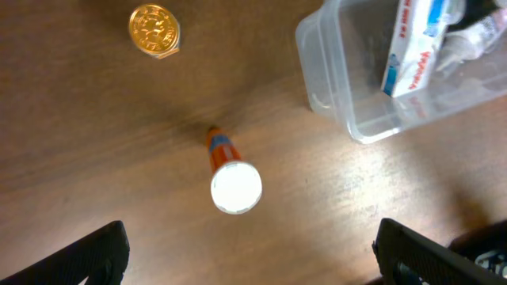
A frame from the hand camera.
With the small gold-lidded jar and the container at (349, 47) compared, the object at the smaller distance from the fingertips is the small gold-lidded jar.
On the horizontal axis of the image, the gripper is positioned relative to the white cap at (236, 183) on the right.
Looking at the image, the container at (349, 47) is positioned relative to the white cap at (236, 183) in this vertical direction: up.
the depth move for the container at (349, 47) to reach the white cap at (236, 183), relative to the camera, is closer
